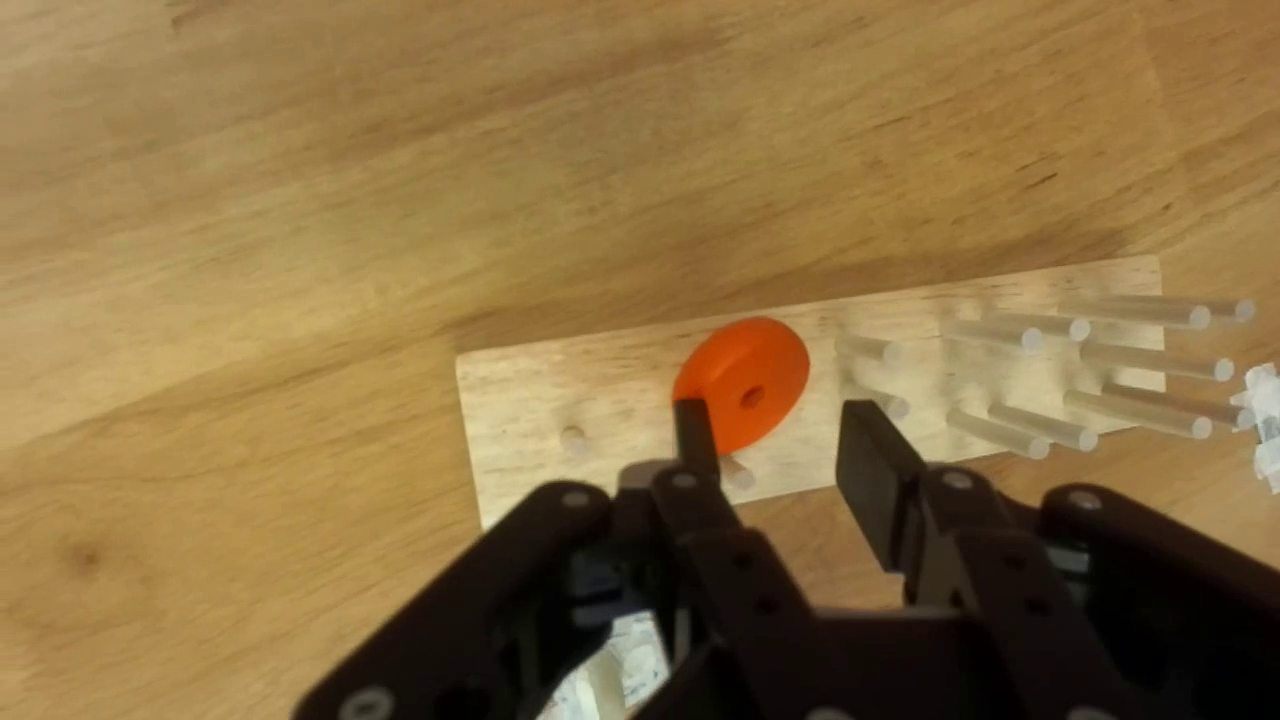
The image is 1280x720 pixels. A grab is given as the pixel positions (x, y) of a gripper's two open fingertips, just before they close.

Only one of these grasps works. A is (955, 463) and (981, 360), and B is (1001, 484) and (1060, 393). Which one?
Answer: B

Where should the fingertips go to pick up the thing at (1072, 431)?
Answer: [[1007, 481], [1035, 386]]

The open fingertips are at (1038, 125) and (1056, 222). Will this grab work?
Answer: No

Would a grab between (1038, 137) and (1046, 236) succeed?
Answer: No

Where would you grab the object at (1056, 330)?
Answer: [[988, 282], [1012, 386]]

